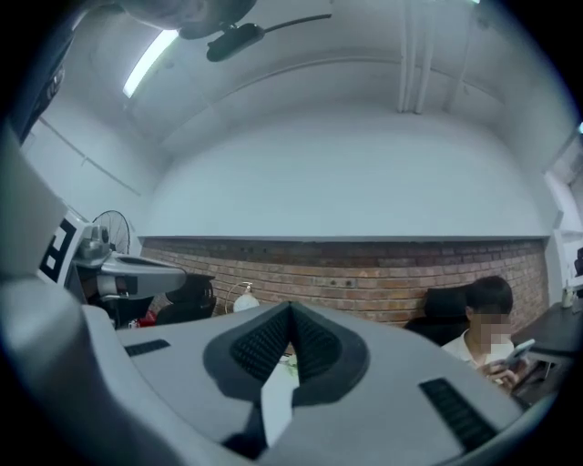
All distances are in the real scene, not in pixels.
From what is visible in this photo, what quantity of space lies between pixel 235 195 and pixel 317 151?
720 millimetres

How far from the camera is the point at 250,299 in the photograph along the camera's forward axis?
0.640 meters

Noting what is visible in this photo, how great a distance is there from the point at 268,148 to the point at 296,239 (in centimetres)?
90.6

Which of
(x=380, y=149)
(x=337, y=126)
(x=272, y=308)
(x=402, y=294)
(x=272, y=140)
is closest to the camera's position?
(x=272, y=308)

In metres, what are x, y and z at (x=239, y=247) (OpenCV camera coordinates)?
(-0.415, 0.101, 1.003)

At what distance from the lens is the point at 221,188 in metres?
1.107

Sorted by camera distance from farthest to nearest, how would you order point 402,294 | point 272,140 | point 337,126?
point 272,140
point 337,126
point 402,294

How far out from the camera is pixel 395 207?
645 mm

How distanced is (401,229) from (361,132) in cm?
87.5

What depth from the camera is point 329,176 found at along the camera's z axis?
83.2 centimetres

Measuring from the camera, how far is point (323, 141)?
97.1 centimetres

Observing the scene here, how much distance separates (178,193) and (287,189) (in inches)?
60.70

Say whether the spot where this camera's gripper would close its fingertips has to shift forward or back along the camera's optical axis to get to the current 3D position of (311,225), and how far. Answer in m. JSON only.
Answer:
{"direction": "forward", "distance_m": 0.639}

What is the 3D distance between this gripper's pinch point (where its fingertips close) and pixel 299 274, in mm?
726

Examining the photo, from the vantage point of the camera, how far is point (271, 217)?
84.2cm

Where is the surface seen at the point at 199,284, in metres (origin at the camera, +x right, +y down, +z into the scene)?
(-0.504, 0.270, 0.624)

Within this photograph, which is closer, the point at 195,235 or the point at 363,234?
the point at 363,234

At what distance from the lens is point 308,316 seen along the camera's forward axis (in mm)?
87

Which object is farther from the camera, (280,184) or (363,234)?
(280,184)

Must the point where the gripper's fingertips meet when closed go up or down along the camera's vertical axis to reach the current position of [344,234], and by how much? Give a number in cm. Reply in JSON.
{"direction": "up", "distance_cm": 5.1}

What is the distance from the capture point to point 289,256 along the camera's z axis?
2.838 ft

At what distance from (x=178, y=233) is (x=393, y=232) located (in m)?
1.699

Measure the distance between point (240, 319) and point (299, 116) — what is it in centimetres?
174.9

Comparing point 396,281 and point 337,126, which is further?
point 337,126

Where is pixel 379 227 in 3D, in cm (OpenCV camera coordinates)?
(43.9, -3.0, 63.7)

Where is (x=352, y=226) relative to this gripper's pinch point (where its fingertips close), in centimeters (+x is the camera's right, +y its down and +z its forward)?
(31.5, -9.3, 57.3)

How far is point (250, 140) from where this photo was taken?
4.231 feet
